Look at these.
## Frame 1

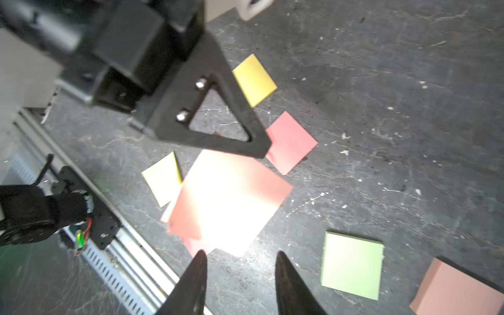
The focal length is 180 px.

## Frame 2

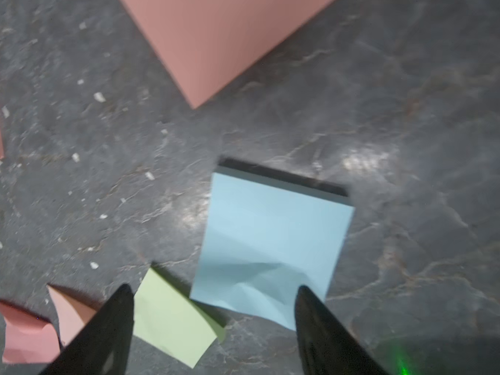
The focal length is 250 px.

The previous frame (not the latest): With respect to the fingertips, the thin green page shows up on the right side of the frame.
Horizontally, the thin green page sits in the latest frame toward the left.
